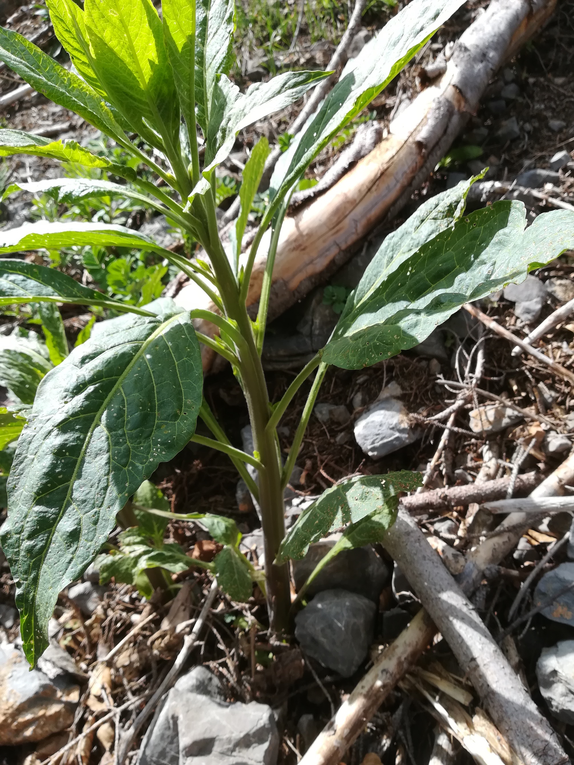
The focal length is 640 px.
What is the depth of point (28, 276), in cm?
32.0
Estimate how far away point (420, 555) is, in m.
0.367
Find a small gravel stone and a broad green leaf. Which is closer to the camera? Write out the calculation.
Small gravel stone: pixel (337, 629), depth ≈ 37.4 cm
Broad green leaf: pixel (347, 509), depth ≈ 30.7 cm
Compare the depths: 30.7 < 37.4
Answer: broad green leaf
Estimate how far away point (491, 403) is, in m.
0.464
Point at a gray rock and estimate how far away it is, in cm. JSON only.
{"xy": [342, 570], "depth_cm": 40.9}
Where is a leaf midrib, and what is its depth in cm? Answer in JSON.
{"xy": [83, 454], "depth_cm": 25.2}
